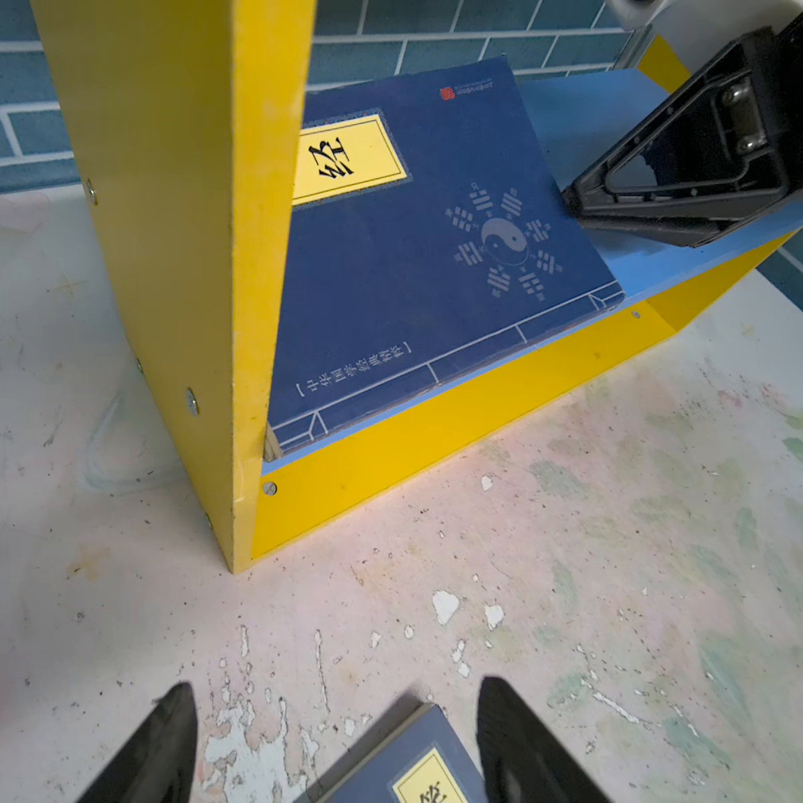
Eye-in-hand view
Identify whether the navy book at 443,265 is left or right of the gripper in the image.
right
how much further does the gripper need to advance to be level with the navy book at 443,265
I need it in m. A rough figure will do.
0.15 m
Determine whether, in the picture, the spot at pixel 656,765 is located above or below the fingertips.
below
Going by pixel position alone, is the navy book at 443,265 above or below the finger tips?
above
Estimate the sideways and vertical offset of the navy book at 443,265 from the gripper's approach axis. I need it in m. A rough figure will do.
0.05 m right, 0.06 m up
